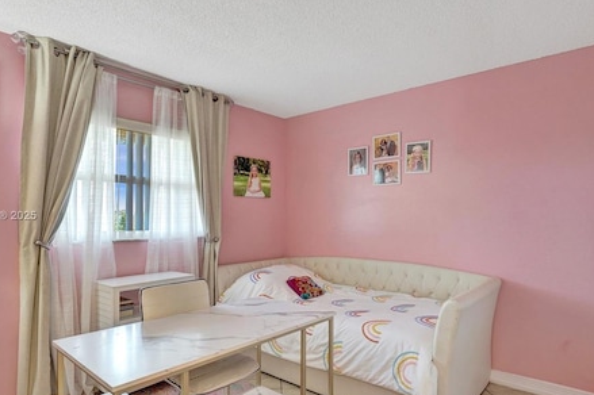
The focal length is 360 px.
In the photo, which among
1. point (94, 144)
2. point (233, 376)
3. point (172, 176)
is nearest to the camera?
point (233, 376)

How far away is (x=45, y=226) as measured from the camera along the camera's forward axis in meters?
2.43

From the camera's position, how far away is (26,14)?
86.0 inches

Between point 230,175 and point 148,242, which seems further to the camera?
point 230,175

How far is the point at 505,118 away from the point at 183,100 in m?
2.77

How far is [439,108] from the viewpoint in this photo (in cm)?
326

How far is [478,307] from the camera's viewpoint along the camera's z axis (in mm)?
2291

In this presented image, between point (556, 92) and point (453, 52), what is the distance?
0.83 m

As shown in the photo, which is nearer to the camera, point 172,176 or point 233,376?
point 233,376

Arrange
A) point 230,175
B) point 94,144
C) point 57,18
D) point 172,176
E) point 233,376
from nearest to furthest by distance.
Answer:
point 233,376, point 57,18, point 94,144, point 172,176, point 230,175

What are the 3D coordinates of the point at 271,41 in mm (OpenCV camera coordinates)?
(-179, -1070, 2529)

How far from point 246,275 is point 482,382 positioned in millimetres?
2162

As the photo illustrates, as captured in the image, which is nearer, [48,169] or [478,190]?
[48,169]

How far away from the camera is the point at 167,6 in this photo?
6.92 feet

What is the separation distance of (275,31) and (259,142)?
1812 millimetres

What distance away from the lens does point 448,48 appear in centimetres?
263

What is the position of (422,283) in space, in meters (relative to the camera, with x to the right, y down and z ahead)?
(1.15, 0.79, 3.24)

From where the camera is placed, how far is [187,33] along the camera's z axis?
95.0 inches

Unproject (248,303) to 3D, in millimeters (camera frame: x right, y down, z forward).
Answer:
(-392, 857, 2823)

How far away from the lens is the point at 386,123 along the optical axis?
11.8 feet

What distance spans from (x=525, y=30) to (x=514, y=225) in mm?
1394

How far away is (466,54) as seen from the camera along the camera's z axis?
2736 mm

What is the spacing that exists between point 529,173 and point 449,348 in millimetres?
1605
